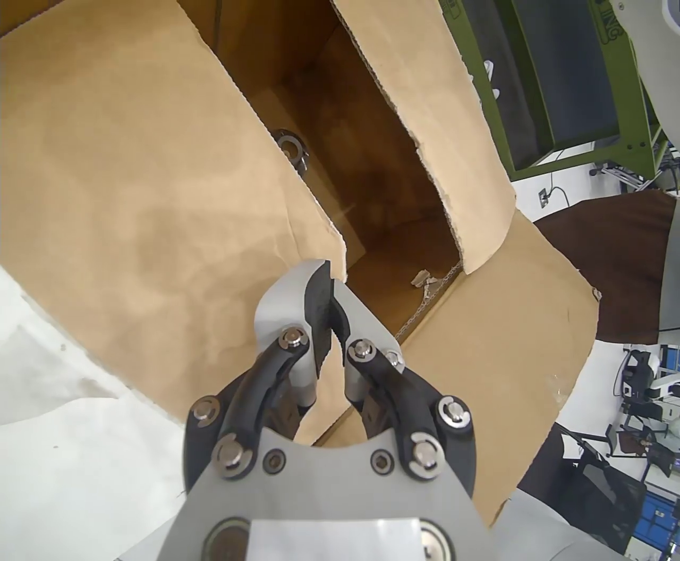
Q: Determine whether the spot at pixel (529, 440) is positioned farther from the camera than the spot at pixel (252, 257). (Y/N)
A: Y
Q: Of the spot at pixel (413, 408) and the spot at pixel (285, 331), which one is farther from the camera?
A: spot at pixel (285, 331)
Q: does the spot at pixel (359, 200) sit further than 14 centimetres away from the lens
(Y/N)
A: Y
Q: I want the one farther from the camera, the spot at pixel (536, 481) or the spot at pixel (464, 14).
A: spot at pixel (536, 481)
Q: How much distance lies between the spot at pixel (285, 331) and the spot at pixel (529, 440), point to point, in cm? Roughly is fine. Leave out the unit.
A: 20
